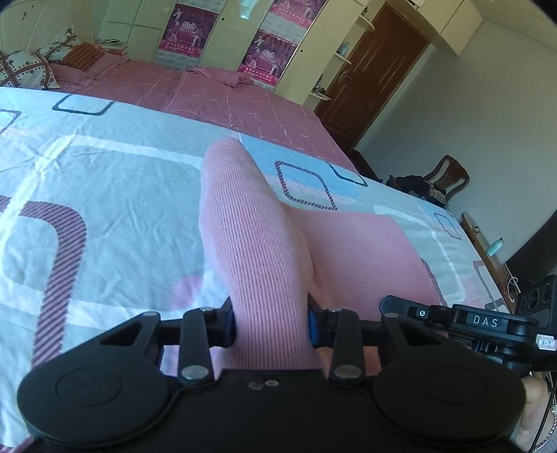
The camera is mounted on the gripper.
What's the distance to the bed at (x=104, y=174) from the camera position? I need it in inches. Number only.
9.7
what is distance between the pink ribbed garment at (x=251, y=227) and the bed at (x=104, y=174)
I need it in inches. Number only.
8.4
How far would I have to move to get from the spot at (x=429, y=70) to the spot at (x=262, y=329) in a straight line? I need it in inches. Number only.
139.9
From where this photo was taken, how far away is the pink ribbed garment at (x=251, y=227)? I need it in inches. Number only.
5.9
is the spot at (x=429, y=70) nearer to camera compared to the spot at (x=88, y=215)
no
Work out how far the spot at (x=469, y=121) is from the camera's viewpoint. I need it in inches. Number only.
72.1
